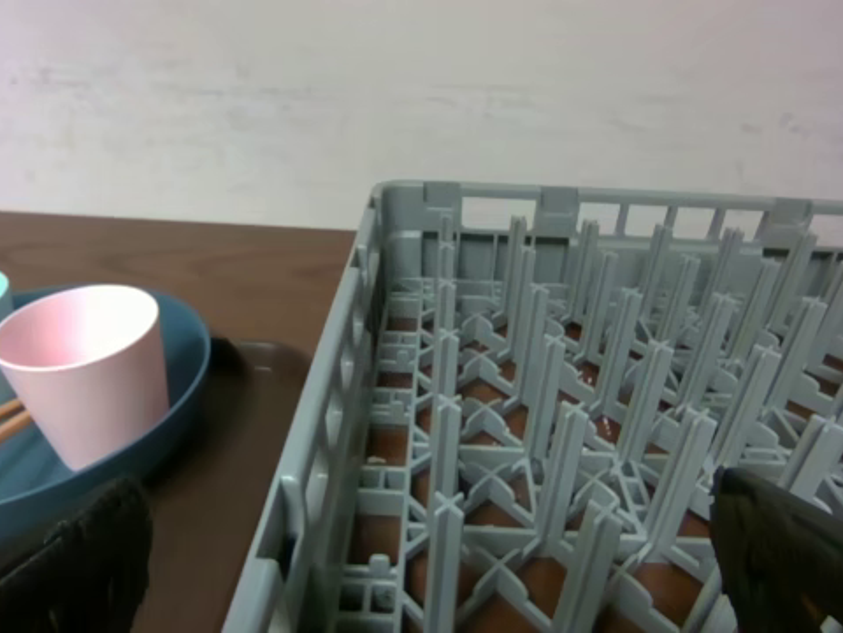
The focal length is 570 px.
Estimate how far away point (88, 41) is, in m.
0.535
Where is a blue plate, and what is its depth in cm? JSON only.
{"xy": [20, 503], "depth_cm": 24.0}
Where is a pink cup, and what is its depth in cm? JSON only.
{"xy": [78, 343], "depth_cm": 31.0}
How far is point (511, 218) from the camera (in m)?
0.443
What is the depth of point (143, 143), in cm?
58.1
